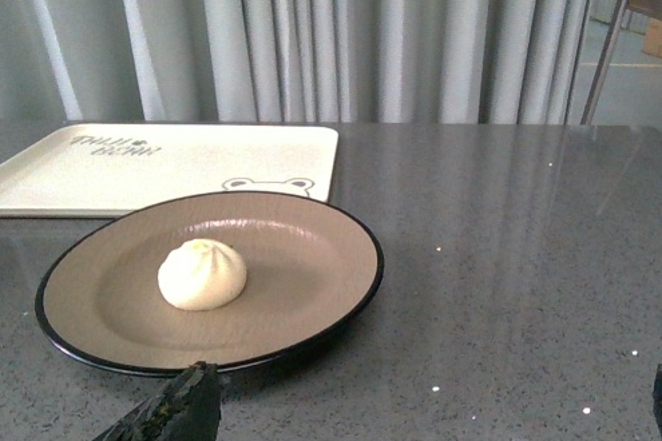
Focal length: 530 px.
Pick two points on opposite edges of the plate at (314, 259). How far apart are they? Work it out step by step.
Real size ≈ 21.9 cm
Edge pixels: (38, 294), (382, 270)
Apparent size = √((382 - 38)² + (294 - 270)²) = 345 px
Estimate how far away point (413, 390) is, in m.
0.328
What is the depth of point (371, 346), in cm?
36.5
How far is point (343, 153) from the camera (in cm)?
68.8
